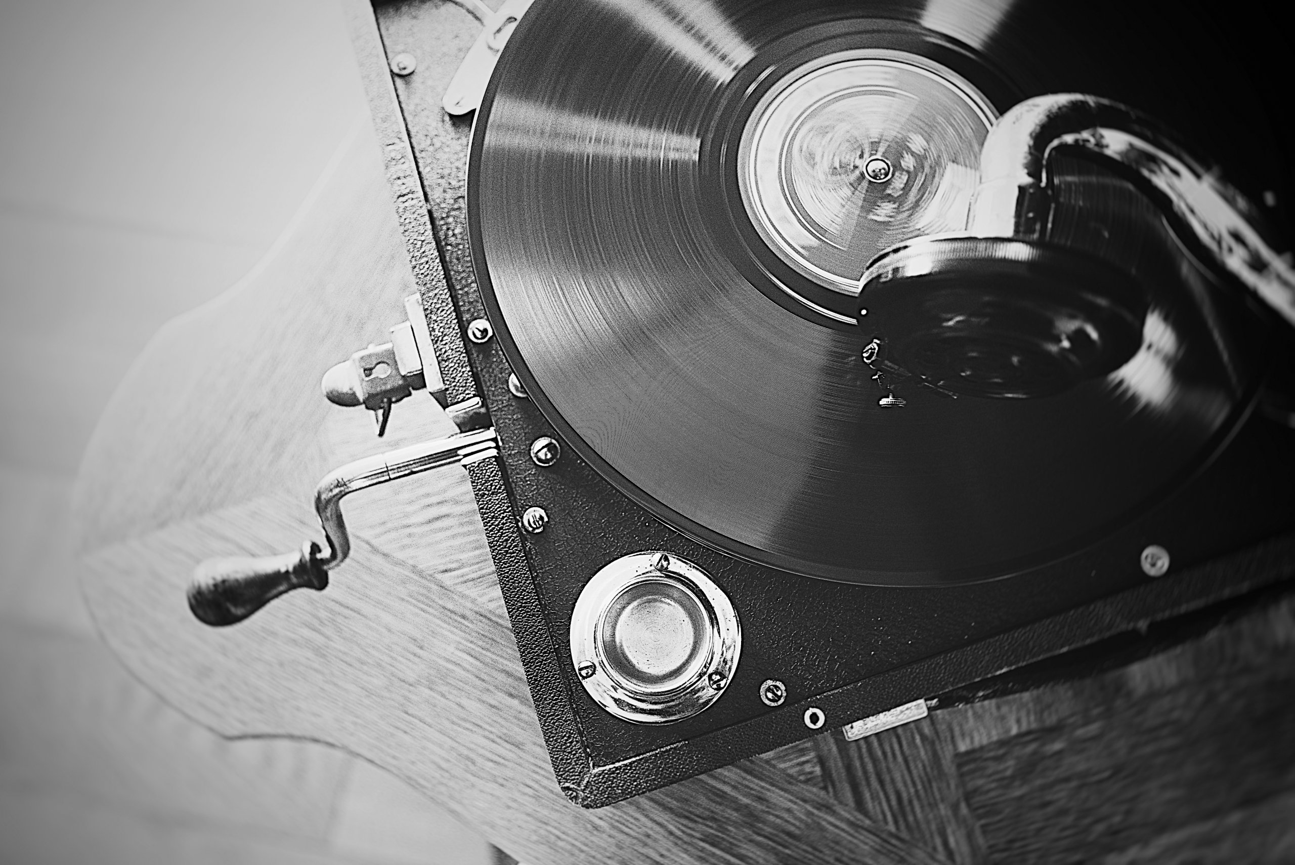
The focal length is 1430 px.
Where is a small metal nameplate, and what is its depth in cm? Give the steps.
Pixel: (886, 720)
Edge pixels: (846, 734), (925, 706)
Size in pixels = sqrt((925 - 846)**2 + (734 - 706)**2) = 84 px
Real size ~ 2.7 cm
Depth = focal length * real size / size in pixels = 1430 * 2.7 / 84 = 46.0 cm
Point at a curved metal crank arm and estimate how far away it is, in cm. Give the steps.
Pixel: (315, 562)
Edge pixels: (193, 614), (491, 427)
Size in pixels = sqrt((491 - 193)**2 + (614 - 427)**2) = 352 px
Real size ~ 11.8 cm
Depth = focal length * real size / size in pixels = 1430 * 11.8 / 352 = 47.9 cm
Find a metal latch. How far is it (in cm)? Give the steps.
Pixel: (389, 369)
Edge pixels: (334, 404), (430, 341)
Size in pixels = sqrt((430 - 334)**2 + (404 - 341)**2) = 115 px
Real size ~ 3.8 cm
Depth = focal length * real size / size in pixels = 1430 * 3.8 / 115 = 47.3 cm
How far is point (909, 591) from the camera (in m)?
0.44
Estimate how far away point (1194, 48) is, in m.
0.46
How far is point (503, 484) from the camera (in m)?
0.45
